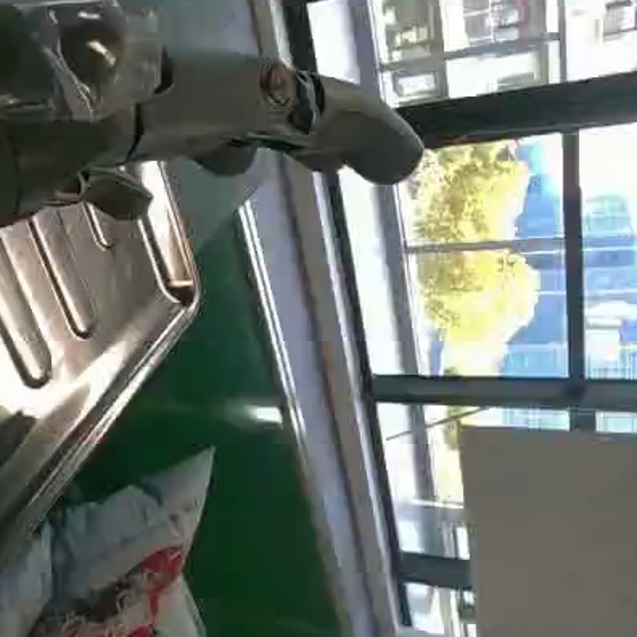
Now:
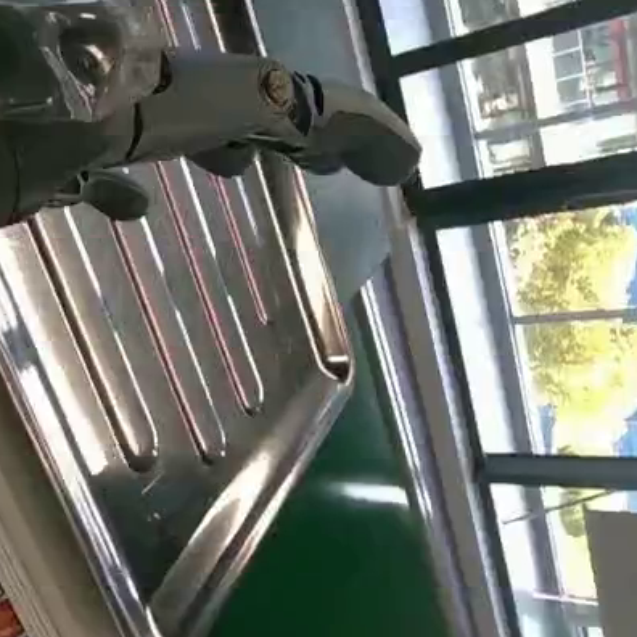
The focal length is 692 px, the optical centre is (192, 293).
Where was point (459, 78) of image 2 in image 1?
[367, 6]
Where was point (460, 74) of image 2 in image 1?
[369, 3]
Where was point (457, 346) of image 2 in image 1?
[352, 274]
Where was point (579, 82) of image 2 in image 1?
[485, 18]
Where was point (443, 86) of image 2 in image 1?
[351, 14]
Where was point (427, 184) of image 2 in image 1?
hidden
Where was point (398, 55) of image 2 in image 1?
out of view
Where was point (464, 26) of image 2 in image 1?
out of view
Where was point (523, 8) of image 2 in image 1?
out of view
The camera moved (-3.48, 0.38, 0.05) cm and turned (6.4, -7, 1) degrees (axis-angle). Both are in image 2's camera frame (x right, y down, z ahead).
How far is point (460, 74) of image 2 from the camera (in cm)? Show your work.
Match in image 1: (369, 3)
Lens distortion: small
Without the rotation = (369, 3) rotated by (-6.4, 7, -1) degrees = (449, 77)
Parallax in x = 449 - 460 = -11 px
Pixels from centre = 449 - 192 = 257 px
Depth = (focal length × move right - pixels from centre × move ahead) / parallax = (692 × (-3.48) - 257 × 0.05) / (-11) = (-2408.16 - 12.85) / (-11) = -2421.01 / (-11) = 220.1 cm
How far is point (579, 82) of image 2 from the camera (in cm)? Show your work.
Match in image 1: (485, 18)
Lens distortion: small
Without the rotation = (485, 18) rotated by (-6.4, 7, -1) degrees = (572, 85)
Parallax in x = 572 - 579 = -7 px, too small to triangulate
Estimated depth ≈ 199.7 cm
